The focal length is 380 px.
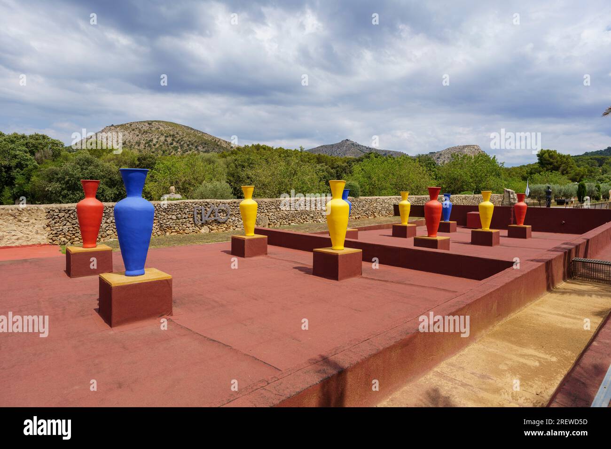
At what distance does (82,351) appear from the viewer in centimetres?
338

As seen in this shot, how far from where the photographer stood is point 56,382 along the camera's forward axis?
279cm

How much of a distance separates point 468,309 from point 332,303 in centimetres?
177

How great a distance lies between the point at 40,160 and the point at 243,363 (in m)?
45.7

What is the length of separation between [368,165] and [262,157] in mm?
12095

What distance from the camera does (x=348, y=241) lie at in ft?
26.7

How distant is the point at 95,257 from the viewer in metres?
6.39

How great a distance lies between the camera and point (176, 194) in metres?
20.5

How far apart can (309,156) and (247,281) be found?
5211 cm

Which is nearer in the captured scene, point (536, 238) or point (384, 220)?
point (536, 238)

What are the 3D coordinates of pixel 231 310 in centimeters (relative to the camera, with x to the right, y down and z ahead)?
(-90, 105, 462)

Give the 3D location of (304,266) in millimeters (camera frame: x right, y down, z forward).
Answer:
(-14, 833, 7504)

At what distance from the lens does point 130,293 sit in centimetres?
405

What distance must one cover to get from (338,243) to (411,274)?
4.93ft

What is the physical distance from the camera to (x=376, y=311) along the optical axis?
463 cm

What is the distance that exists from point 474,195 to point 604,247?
59.7 feet

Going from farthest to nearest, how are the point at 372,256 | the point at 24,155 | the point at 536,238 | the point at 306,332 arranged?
the point at 24,155
the point at 536,238
the point at 372,256
the point at 306,332

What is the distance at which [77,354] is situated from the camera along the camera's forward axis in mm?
3301

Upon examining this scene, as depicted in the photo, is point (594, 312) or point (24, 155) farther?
point (24, 155)

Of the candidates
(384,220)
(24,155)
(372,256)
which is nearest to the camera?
(372,256)

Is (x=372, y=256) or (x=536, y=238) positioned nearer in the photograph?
(x=372, y=256)

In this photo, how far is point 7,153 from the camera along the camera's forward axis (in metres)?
35.5

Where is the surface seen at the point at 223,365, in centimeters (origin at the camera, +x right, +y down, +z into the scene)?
(-66, 115, 309)
